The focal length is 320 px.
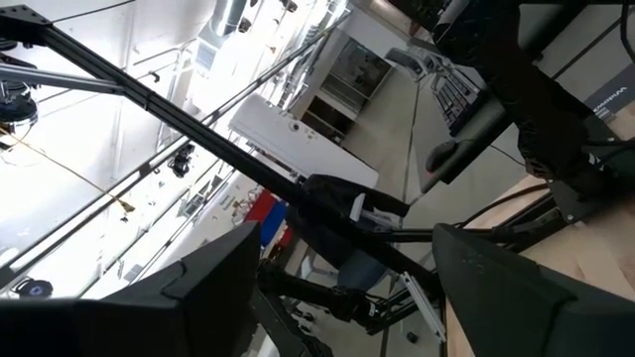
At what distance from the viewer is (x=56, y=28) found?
626 mm

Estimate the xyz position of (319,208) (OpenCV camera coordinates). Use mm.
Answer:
(5, 61, 675)

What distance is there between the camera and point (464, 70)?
3.441 ft

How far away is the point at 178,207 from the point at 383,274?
11.480 feet

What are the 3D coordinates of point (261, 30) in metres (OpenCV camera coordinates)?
(-0.761, -2.026, 4.345)

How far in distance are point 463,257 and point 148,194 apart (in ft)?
16.273

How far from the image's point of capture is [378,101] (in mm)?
5566

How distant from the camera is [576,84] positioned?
2.075 m

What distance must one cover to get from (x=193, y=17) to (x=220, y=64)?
0.601 m

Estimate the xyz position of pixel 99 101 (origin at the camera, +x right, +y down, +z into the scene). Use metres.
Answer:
(-1.920, -0.689, 2.812)

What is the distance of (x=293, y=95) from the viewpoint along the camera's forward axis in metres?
5.120

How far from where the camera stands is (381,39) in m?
5.170

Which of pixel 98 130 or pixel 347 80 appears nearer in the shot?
pixel 98 130

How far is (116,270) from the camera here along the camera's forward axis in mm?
4374

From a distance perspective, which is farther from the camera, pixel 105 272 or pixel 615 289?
pixel 105 272

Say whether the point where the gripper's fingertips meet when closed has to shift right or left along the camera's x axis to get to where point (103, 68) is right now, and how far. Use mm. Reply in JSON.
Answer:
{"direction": "left", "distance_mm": 430}

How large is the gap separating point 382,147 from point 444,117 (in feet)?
13.389

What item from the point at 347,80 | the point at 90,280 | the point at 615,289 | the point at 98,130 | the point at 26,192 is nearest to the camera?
the point at 615,289

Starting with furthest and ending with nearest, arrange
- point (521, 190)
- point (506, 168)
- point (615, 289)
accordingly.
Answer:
point (506, 168), point (521, 190), point (615, 289)

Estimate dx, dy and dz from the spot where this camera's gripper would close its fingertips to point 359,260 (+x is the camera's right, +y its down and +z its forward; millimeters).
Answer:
(271, 522, 2052)

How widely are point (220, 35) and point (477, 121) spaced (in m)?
3.412

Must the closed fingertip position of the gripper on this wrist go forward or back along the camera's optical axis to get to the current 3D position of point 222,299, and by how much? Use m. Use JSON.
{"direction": "back", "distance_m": 0.035}

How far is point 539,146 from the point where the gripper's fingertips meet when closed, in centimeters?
47.4

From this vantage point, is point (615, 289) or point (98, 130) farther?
point (98, 130)

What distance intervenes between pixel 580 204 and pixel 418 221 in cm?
250.5

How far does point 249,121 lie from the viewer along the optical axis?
409.8cm

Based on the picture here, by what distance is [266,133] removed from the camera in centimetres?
414.0
